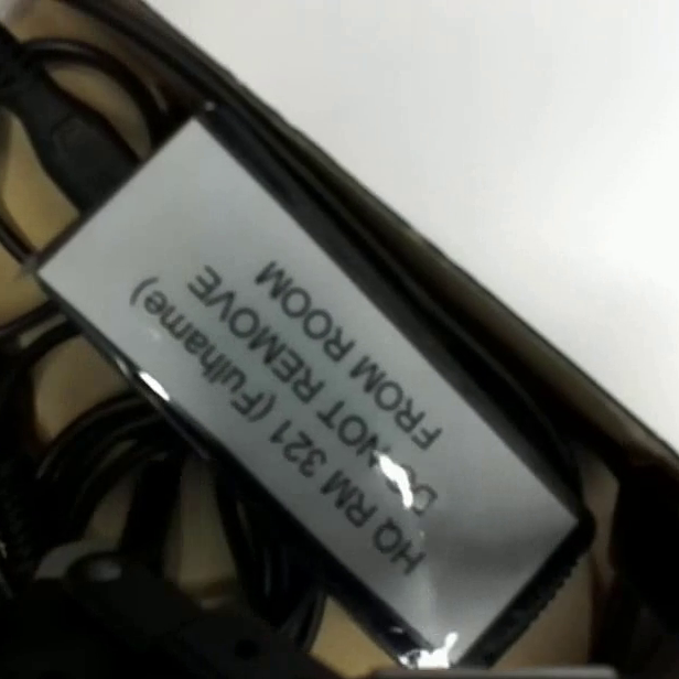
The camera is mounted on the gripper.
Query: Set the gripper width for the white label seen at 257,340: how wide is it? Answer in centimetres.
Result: Probably around 3.7 cm.
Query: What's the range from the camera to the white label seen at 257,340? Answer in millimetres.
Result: Estimated at 146 mm.
